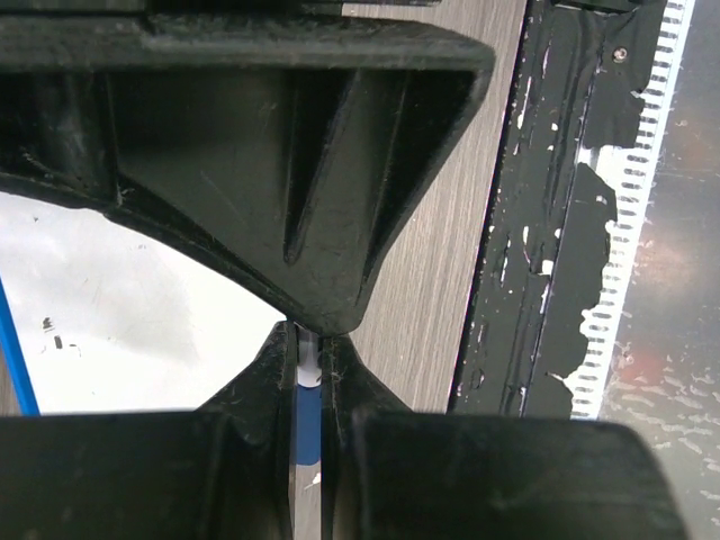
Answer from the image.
the surface at column 118, row 158 depth value: 69 millimetres
the surface at column 383, row 180 depth value: 103 millimetres
closer to camera (the surface at column 485, row 257 vs the surface at column 458, row 114): the surface at column 458, row 114
closest to lens, the surface at column 322, row 151 or the surface at column 208, row 341: the surface at column 322, row 151
depth of the surface at column 458, row 86: 83 millimetres
real distance the surface at column 383, row 180 to the surface at column 118, row 158: 53 millimetres
